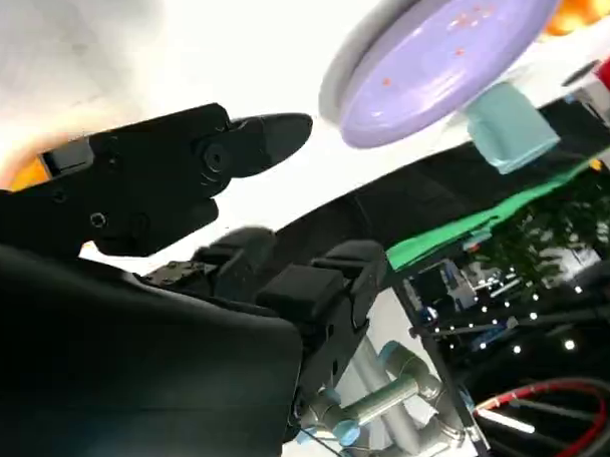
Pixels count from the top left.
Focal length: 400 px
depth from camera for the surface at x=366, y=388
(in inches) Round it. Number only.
68
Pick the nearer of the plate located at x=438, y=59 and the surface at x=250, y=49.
surface at x=250, y=49
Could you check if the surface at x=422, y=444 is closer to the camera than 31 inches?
No
